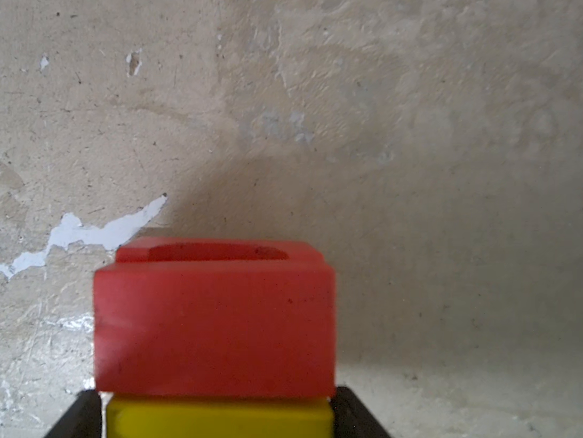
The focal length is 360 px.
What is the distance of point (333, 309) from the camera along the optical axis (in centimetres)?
9.2

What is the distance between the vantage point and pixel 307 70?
0.15 meters

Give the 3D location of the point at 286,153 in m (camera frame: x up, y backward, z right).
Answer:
(0.025, -0.146, -0.003)

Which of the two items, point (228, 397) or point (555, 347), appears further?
point (555, 347)

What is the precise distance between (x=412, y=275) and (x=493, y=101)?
70 mm

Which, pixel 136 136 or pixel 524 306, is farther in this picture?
pixel 524 306

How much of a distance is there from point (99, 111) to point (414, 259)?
138 mm

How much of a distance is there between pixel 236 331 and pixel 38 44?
0.14m

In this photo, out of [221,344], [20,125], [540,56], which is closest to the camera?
[221,344]

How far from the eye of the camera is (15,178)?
5.11 inches

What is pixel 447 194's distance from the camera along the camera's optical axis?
157mm

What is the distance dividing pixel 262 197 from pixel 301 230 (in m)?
0.02

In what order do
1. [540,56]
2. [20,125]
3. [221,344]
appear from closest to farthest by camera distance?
1. [221,344]
2. [20,125]
3. [540,56]

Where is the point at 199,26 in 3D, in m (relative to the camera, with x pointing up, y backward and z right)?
(0.072, -0.138, -0.037)

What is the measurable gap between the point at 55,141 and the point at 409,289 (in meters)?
0.15

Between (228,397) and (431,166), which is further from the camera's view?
(431,166)

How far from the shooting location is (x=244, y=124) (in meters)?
0.14

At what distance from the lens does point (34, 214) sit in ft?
0.43

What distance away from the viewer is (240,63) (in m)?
0.14

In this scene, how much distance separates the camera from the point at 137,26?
13.4 centimetres

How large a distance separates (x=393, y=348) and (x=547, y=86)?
11.0 cm

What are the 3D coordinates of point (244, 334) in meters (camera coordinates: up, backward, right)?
(-0.026, -0.088, -0.012)

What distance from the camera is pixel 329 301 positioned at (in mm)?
91
